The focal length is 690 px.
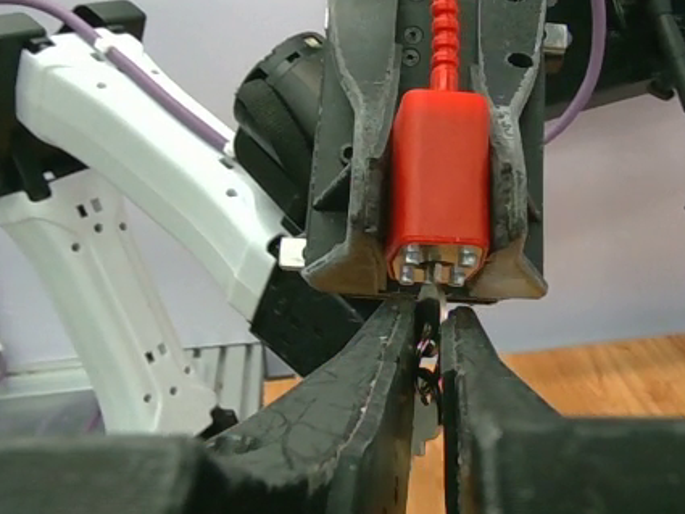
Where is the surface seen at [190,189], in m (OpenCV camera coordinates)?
(-0.073, -0.034, 0.360)

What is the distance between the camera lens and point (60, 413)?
0.780m

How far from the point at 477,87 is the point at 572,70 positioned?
0.507m

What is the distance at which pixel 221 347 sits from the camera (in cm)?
86.3

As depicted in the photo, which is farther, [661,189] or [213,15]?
[661,189]

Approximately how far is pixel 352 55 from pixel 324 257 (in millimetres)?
53

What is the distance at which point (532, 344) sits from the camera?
881mm

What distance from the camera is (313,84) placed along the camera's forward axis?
29.3 centimetres

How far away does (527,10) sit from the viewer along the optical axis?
0.636ft

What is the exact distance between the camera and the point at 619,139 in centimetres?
76.3

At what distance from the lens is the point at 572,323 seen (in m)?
0.869

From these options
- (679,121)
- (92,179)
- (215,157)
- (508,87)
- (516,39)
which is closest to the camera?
(508,87)

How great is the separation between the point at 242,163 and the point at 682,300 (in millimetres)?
738

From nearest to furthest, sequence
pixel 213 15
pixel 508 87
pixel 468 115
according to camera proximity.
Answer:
pixel 468 115
pixel 508 87
pixel 213 15

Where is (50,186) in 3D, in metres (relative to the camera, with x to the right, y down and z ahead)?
(-0.167, -0.042, 0.435)

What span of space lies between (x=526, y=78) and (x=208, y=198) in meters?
0.216

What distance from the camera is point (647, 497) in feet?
0.100

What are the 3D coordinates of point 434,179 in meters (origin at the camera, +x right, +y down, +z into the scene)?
(0.017, -0.014, 0.122)

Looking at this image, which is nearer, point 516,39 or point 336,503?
point 336,503

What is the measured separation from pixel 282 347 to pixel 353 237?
0.213 metres

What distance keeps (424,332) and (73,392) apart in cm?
74.6

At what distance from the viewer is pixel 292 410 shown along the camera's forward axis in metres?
0.091
